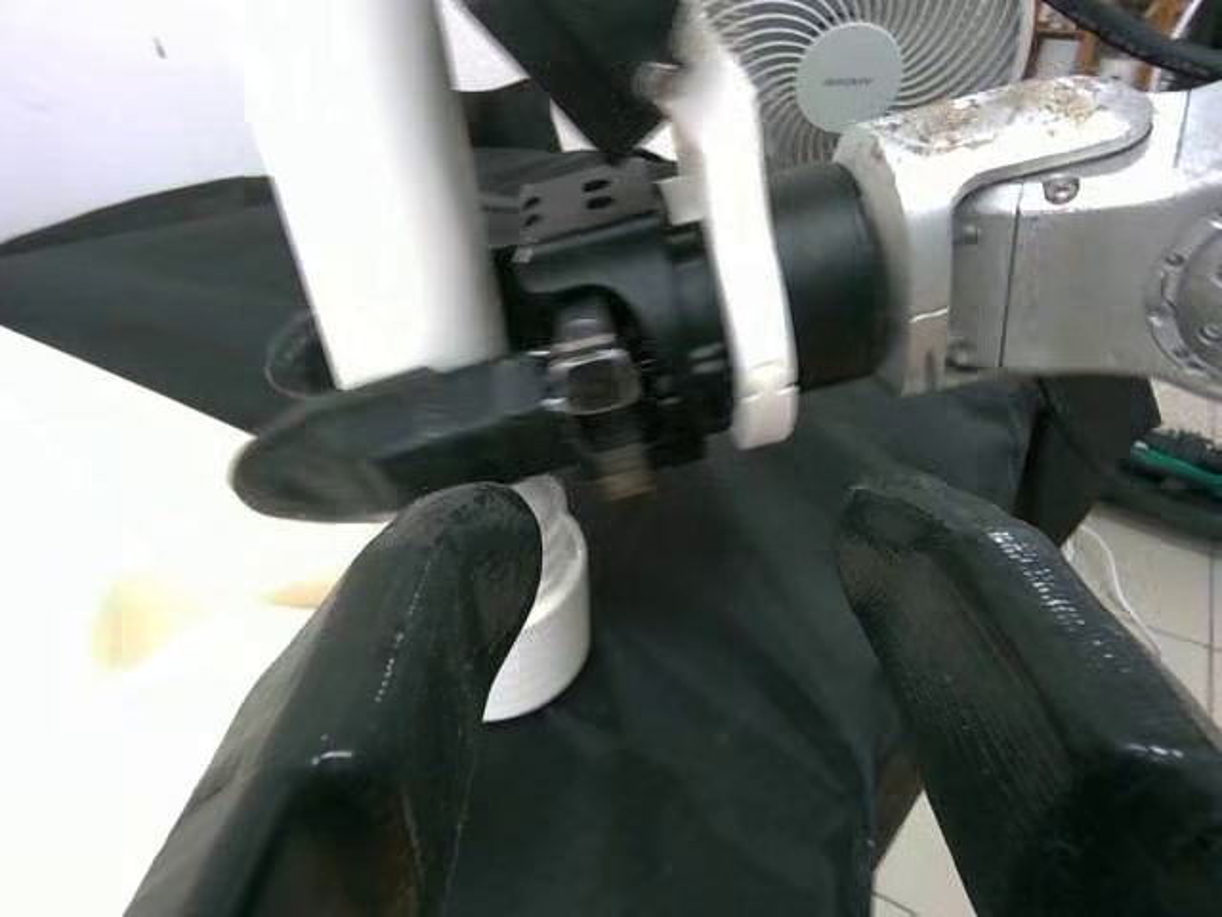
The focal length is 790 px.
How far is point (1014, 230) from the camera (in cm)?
14.0
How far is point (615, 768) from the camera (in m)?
0.217
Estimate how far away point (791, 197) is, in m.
0.148
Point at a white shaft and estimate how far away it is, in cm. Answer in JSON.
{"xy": [354, 115], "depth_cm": 12.7}
